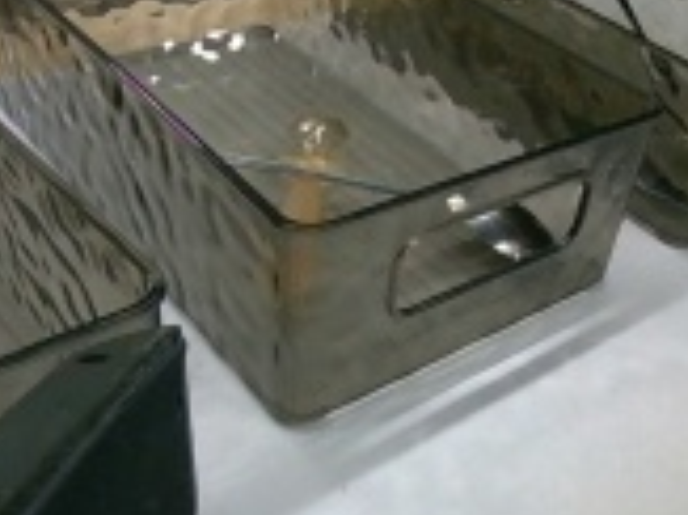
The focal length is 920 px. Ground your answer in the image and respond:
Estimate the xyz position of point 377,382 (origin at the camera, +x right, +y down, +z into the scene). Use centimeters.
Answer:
(1.2, 4.0, 29.4)

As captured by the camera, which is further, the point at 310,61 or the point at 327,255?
the point at 310,61

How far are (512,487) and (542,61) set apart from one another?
16.8cm

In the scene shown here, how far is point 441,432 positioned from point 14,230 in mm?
143

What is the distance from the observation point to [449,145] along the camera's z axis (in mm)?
414

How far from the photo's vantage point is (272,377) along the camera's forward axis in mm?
277

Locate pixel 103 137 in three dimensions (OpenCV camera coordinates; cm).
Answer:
(-8.1, -4.1, 32.9)

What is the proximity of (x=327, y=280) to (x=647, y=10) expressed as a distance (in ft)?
1.182

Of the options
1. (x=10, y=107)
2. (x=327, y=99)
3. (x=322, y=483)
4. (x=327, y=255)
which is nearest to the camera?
(x=327, y=255)

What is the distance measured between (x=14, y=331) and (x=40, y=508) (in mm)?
257

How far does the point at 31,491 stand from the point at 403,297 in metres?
0.270

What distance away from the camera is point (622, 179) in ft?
1.030

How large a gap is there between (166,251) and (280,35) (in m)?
0.223

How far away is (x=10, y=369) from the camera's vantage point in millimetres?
194

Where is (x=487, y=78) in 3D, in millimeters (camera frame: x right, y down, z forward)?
(60, -74, 379)

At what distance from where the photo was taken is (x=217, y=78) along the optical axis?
46.4 centimetres

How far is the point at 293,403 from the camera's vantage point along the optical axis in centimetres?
27.8

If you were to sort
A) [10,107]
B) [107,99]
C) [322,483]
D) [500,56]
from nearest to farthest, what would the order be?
[322,483] < [107,99] < [500,56] < [10,107]

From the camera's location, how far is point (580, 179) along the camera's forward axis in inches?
11.72

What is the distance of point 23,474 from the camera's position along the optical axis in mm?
68

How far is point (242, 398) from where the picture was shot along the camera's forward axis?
293mm

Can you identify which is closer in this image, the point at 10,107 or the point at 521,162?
the point at 521,162

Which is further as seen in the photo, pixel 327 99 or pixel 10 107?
pixel 327 99
